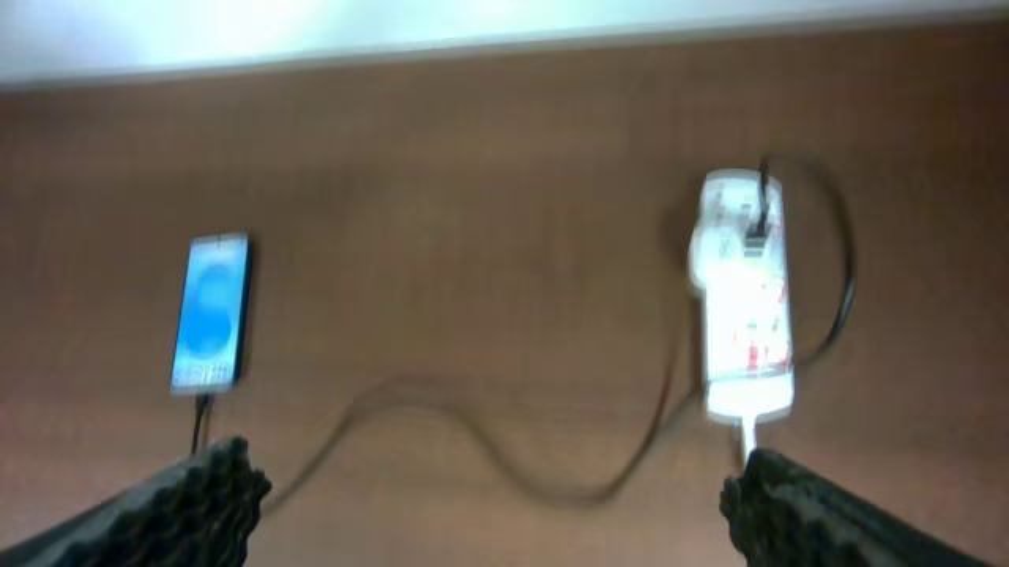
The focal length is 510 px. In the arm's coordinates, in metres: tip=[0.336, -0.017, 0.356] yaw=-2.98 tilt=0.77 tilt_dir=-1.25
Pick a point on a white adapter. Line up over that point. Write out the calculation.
White adapter: pixel (737, 262)
Where the gripper would land: (568, 460)
Gap right in the image ≈ 0.141 m
Gap up in the image ≈ 0.149 m
Image right, in the arm's axes = (cos(yaw), sin(yaw)) = (cos(-2.98), sin(-2.98)) = (-0.987, -0.161)
Image up, in the arm's axes = (-sin(yaw), cos(yaw)) = (0.161, -0.987)
Move = gap right × image right + gap up × image up = 0.141 × (-0.987, -0.161) + 0.149 × (0.161, -0.987) = (-0.115, -0.170) m
Goal = tip + move = (0.336, -0.017) + (-0.115, -0.170) = (0.221, -0.187) m
Length of the move = √((-0.115)² + (-0.170)²) = 0.205 m
Lined up before moving (within 0.02 m)? 0.205 ≥ 0.02, so no
